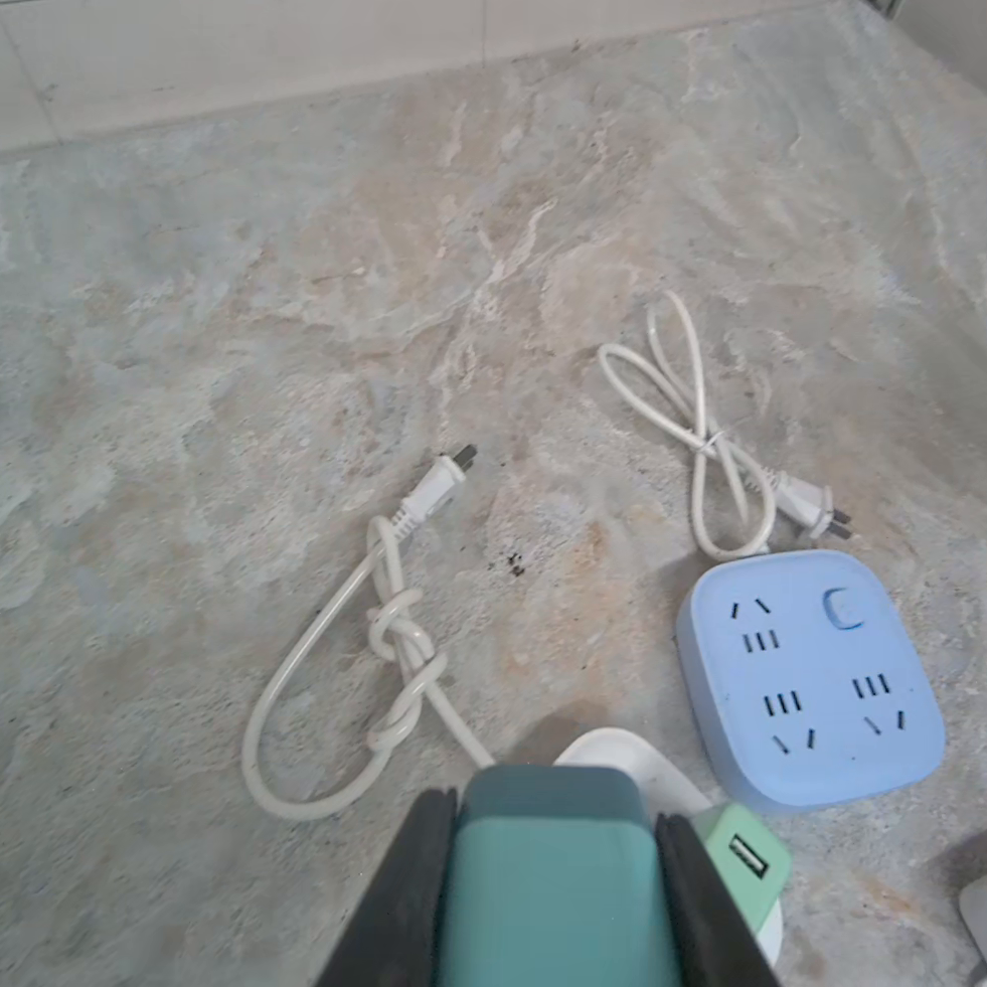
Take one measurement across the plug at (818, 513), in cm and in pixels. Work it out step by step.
Physical size: about 4.9 cm
Endpoints: (773, 471), (846, 539)
Size in the image = sqrt((846 - 773)^2 + (539 - 471)^2) = 100 px
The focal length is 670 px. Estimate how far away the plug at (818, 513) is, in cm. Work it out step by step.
Depth = focal length * physical size / size in the image = 670 * 4.9 / 100 = 32.8 cm
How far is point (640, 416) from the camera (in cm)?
38.9
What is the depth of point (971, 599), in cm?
35.1
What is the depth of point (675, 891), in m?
0.076
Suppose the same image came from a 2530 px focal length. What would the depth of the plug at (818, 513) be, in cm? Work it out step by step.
Depth = focal length * physical size / size in the image = 2530 * 4.9 / 100 = 124.0 cm
